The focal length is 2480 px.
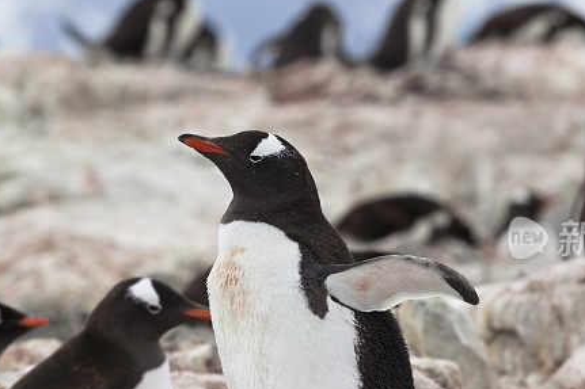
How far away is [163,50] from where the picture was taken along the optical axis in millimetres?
30927

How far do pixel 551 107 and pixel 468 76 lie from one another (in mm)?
2152

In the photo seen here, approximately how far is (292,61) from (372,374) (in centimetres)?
3038

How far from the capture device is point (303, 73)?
96.3 feet

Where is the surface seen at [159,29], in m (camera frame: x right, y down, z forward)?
(-1.63, -2.03, 30.48)

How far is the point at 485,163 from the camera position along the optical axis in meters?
25.6

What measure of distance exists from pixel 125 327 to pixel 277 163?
1831 mm

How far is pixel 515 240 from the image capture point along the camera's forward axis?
1758 cm

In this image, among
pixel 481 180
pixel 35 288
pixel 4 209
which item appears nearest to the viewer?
pixel 35 288

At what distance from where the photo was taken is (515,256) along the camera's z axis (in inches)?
710

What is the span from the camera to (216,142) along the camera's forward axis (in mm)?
6552

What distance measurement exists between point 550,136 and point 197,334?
1426 centimetres

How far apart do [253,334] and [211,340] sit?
574cm

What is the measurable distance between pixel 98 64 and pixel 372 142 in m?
5.04

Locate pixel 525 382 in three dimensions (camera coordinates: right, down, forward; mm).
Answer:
(1161, 938, 12319)

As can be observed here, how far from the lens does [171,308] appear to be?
8.31 metres

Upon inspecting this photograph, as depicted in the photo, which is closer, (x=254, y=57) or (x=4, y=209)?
(x=4, y=209)

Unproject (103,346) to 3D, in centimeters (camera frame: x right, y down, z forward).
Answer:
(-63, 51, 822)

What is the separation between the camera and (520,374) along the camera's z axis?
41.8 feet

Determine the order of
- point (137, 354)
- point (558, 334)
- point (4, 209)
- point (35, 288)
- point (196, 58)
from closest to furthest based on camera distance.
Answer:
point (137, 354), point (558, 334), point (35, 288), point (4, 209), point (196, 58)

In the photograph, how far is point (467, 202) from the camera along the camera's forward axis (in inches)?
993

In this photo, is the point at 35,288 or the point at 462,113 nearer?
the point at 35,288

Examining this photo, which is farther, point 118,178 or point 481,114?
point 481,114
